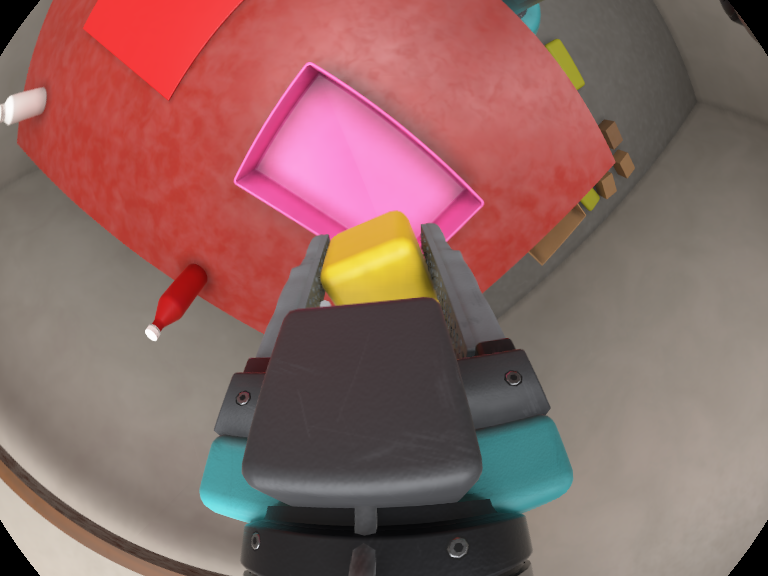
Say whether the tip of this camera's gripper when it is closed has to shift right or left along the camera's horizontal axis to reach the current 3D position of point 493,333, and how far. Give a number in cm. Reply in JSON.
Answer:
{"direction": "right", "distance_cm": 4.1}

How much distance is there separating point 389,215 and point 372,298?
1.86 inches

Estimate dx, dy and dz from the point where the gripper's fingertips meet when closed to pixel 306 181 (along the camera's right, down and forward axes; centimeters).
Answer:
(-13.6, -16.4, 28.7)

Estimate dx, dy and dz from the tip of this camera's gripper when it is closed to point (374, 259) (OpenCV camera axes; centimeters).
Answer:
(0.1, 1.7, -4.7)

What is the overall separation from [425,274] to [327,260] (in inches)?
1.91

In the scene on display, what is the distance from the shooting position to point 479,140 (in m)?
0.427

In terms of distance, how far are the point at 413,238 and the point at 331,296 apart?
1.91 inches

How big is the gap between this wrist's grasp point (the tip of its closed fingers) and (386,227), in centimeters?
3.5

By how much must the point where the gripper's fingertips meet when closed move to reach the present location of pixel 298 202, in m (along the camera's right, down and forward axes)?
(-0.149, -0.125, 0.289)

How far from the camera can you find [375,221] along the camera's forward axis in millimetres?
145

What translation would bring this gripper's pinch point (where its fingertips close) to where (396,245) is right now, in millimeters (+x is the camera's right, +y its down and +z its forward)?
(11, 11, -49)

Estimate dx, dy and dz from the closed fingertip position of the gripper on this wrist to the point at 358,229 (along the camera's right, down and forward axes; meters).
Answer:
(-0.009, -0.003, -0.020)

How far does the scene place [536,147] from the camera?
428 millimetres

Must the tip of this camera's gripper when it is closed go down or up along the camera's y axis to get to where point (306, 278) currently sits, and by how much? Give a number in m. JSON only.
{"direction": "down", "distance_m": 0.025}

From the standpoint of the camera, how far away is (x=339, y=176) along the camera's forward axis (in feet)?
1.484

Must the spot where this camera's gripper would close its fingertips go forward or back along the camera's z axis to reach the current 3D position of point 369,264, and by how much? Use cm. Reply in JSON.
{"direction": "back", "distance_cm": 4.7}

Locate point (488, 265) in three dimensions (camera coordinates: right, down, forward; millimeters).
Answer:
(240, -52, 589)

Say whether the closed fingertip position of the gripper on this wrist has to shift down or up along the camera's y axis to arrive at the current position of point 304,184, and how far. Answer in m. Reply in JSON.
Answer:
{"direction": "up", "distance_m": 0.160}

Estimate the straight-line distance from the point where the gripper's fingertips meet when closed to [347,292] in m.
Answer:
0.052

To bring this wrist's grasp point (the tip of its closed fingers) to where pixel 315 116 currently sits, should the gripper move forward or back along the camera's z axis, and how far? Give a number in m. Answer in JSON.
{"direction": "forward", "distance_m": 0.216}
